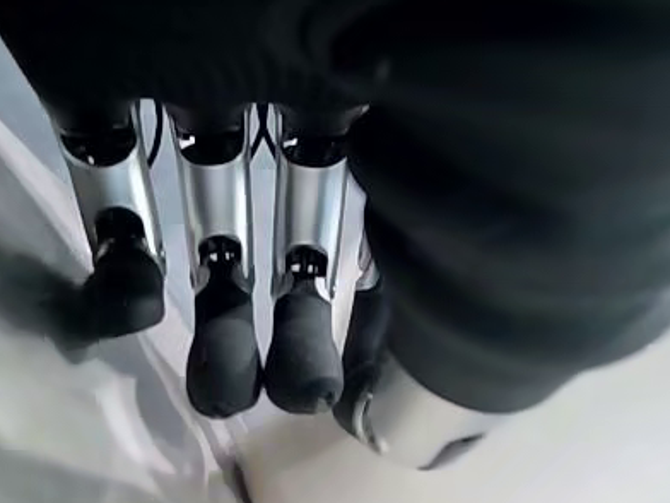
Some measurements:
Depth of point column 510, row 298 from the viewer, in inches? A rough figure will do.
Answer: 3 in.
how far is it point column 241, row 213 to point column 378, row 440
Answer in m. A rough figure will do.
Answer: 0.07 m.
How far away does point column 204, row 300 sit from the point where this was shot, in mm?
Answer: 139 mm.
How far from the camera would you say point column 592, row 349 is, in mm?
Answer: 76 mm.
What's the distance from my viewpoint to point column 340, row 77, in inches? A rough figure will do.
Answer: 3 in.
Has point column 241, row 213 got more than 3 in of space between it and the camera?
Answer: Yes.
